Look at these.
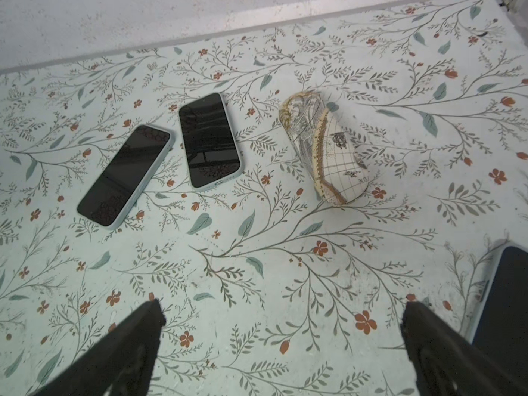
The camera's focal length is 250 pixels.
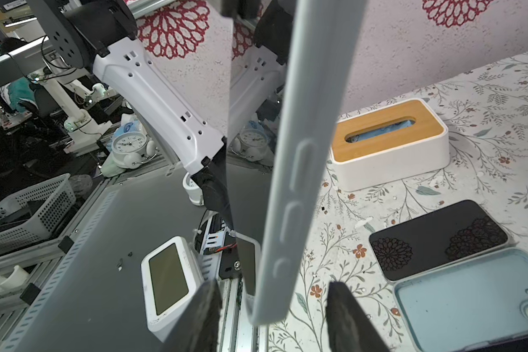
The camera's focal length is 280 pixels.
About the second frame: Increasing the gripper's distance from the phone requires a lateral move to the left.
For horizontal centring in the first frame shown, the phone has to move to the right.
